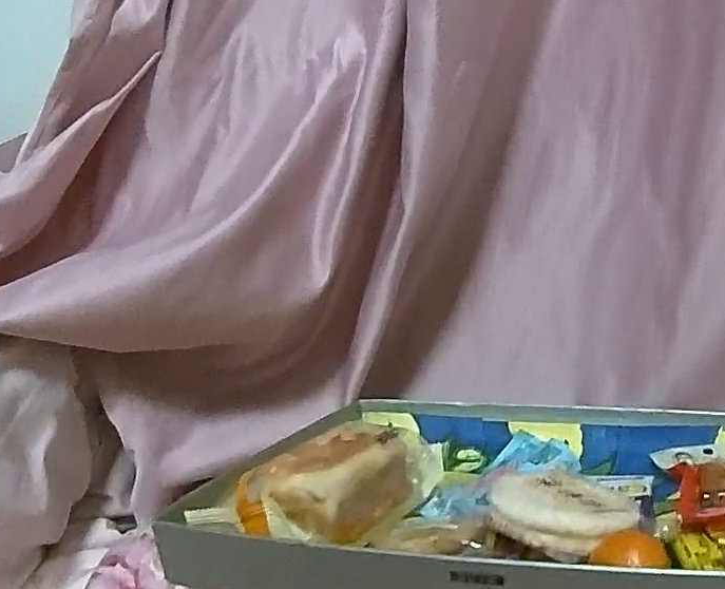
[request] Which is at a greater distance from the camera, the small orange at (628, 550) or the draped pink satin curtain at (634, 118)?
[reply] draped pink satin curtain
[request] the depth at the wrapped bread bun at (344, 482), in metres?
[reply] 0.368
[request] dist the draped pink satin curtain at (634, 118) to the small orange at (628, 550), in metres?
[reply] 0.396
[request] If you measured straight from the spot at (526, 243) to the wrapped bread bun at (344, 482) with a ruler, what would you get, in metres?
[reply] 0.318
